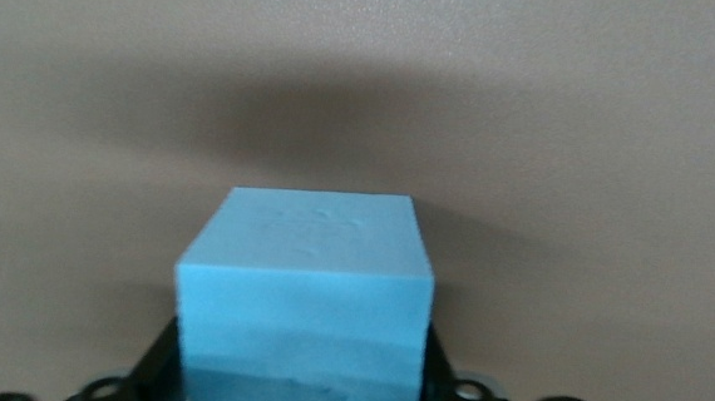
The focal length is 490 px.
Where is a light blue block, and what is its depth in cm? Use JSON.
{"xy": [305, 286], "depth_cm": 11.1}
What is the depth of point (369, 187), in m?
0.163
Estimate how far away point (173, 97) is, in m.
0.157
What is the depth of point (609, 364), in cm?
17.8
